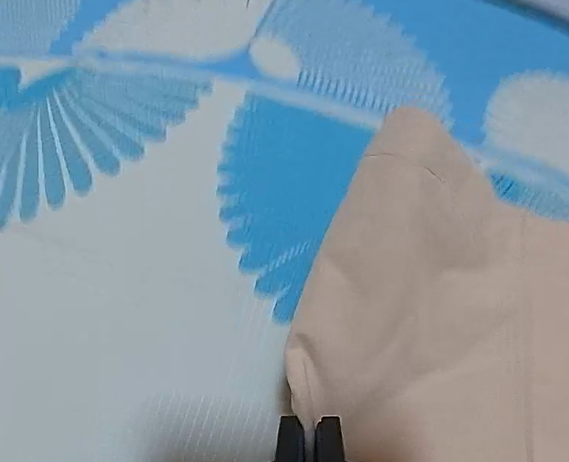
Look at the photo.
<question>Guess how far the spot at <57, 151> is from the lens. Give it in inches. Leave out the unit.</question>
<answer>9.6</answer>
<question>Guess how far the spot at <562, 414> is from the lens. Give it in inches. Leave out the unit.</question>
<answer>6.6</answer>
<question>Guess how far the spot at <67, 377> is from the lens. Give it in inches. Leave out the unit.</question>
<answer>6.9</answer>
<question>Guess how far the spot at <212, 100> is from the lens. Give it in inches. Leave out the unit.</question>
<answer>10.6</answer>
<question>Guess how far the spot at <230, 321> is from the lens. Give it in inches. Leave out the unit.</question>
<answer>7.6</answer>
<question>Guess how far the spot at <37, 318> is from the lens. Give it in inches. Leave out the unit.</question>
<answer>7.4</answer>
